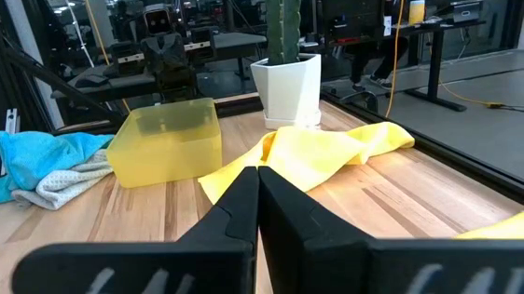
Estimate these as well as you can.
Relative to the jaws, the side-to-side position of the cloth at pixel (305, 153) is 10.2 centimeters to the right.
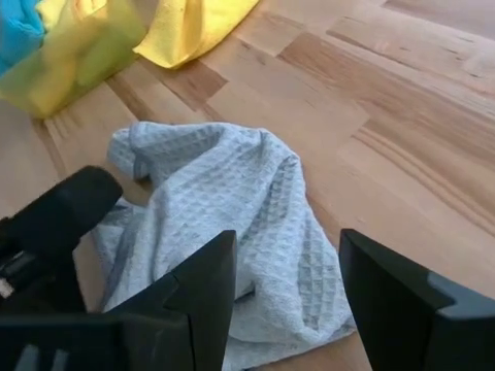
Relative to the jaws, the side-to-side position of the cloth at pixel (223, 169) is 3.4 centimeters to the left.
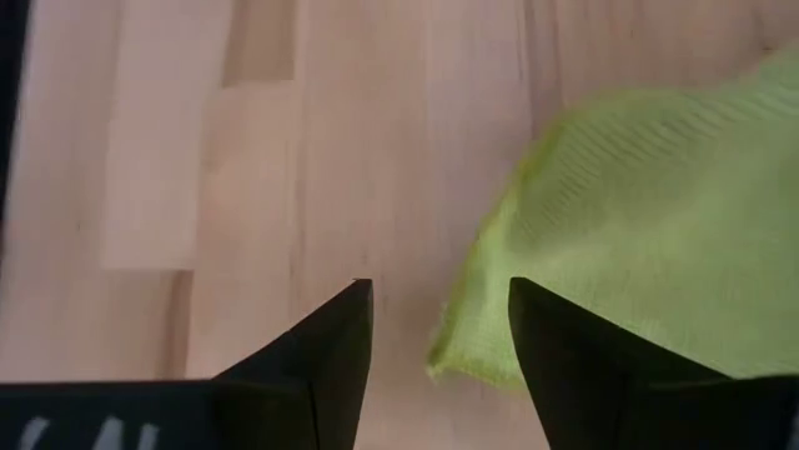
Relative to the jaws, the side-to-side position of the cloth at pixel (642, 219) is 6.0 centimeters to the right.
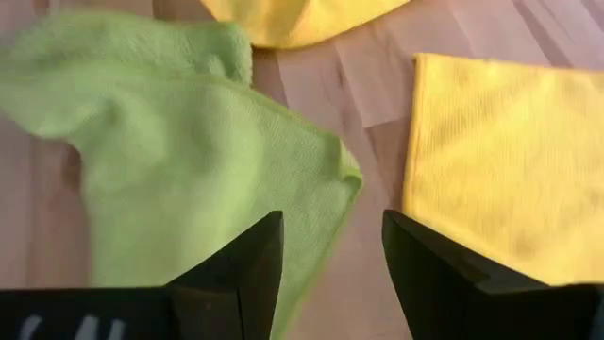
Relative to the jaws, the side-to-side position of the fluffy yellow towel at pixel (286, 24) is 2.5 centimeters to the left.
